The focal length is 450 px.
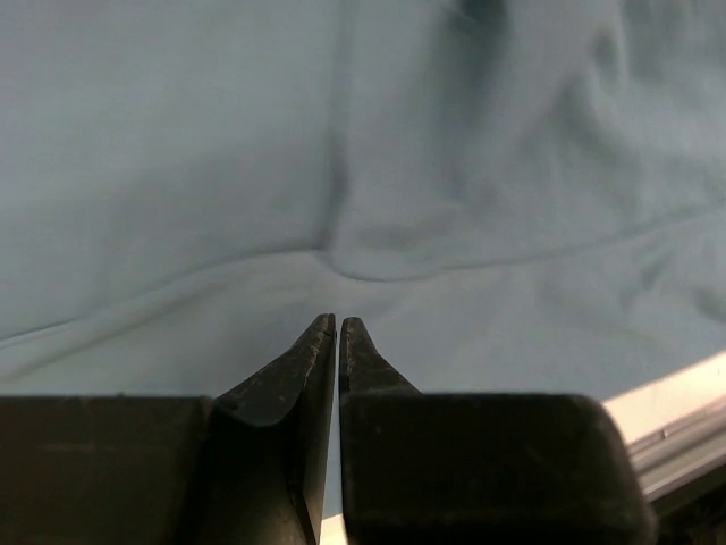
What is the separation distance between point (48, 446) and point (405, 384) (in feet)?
0.217

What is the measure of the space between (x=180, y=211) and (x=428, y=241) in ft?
0.324

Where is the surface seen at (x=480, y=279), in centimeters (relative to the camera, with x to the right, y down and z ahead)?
(5.7, 0.1, 20.2)

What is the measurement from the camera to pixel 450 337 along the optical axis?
0.671 ft

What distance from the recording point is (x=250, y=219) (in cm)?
16.9

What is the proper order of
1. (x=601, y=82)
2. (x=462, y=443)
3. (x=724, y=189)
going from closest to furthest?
(x=462, y=443) → (x=601, y=82) → (x=724, y=189)

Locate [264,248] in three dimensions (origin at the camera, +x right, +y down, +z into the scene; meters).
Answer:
(-0.035, -0.011, 0.173)

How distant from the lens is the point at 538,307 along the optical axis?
21.5cm

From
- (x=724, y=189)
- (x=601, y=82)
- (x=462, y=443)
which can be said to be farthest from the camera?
(x=724, y=189)

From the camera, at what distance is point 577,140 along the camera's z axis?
0.646ft

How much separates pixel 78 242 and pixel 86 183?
2.1 cm

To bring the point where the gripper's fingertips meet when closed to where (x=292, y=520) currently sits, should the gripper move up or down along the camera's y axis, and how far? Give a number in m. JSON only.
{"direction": "down", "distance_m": 0.022}

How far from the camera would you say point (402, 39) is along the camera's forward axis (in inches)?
6.55

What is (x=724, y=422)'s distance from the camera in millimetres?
277

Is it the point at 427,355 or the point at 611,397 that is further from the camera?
the point at 611,397

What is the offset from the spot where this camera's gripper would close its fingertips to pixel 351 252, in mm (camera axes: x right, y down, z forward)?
(4, -27, 33)

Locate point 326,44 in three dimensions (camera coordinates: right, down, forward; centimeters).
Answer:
(-1.0, -8.4, 16.0)

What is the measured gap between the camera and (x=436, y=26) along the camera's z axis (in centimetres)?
16.8

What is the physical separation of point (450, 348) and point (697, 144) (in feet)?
0.513

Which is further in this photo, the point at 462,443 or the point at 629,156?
the point at 629,156

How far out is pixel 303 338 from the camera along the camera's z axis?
0.119m

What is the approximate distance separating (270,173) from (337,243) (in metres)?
0.038

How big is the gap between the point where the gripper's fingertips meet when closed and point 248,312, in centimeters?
4.5

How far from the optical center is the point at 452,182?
7.32 inches

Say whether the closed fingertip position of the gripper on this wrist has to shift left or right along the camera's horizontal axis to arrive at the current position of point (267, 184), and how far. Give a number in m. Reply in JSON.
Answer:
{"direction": "left", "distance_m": 0.027}

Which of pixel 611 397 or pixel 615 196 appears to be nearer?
pixel 615 196

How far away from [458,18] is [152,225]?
0.457ft
